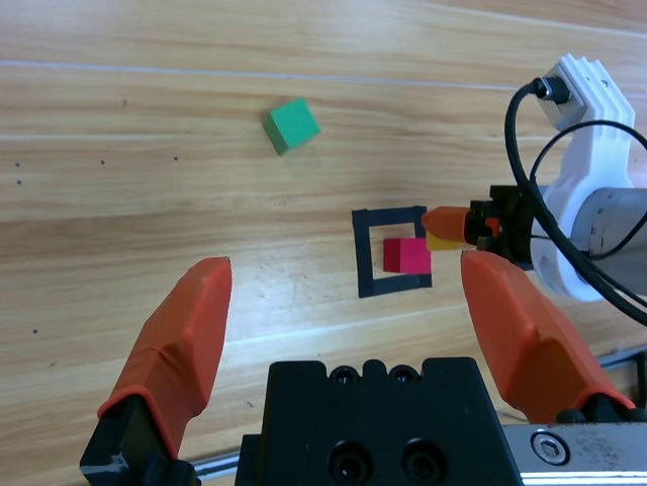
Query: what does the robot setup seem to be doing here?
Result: it looks like robot arms are moving small coloured blocks to or from a taped square on the table.
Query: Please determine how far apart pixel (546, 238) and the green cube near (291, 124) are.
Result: About 257 mm, straight-line.
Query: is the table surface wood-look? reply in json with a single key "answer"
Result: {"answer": "yes"}
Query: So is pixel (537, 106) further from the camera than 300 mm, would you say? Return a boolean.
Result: true
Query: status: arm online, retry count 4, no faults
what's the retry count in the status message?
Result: 4 retries
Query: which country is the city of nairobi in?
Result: nairobi is in kenya.
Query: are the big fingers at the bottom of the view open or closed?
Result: the fingers are spread wide open.
